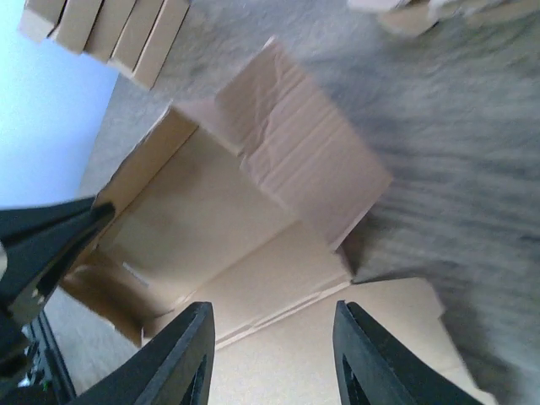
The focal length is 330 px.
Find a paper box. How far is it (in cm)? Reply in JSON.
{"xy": [240, 211], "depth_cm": 22.7}
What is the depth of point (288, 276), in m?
0.215
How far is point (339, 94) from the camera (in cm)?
22.7
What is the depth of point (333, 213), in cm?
15.3
